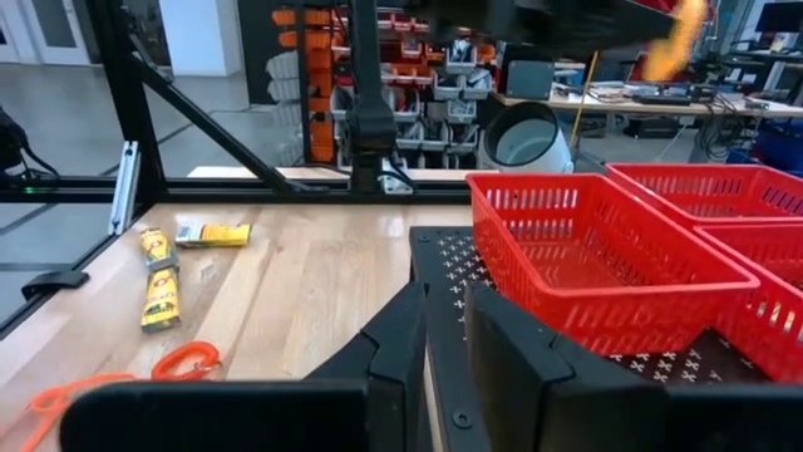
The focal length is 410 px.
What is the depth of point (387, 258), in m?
0.568
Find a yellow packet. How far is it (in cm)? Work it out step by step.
Pixel: (198, 236)
Opposite edges: (177, 235), (249, 235)
Apparent span = 249 - 177 = 72 px
True span ~ 10.6 cm
Depth = focal length * true span / apparent span = 410 * 10.6 / 72 = 60.4 cm
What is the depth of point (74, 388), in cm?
35.0
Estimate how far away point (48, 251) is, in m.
2.075
